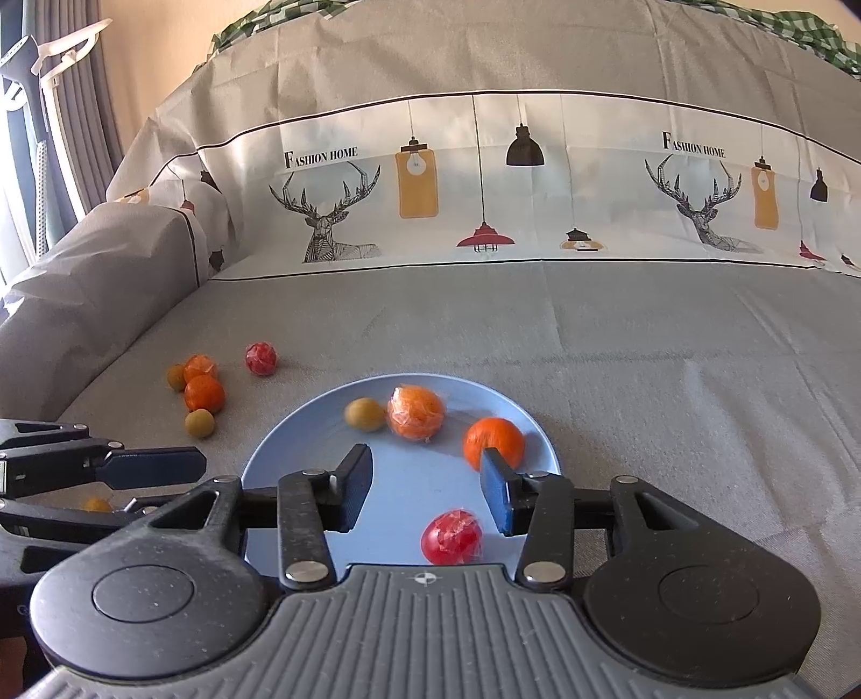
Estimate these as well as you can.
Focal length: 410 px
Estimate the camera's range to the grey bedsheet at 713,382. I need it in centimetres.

about 28.5 centimetres

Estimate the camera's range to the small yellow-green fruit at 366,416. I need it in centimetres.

about 28.0 centimetres

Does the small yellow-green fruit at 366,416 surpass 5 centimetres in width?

no

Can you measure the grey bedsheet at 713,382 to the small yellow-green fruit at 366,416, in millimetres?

about 291 millimetres

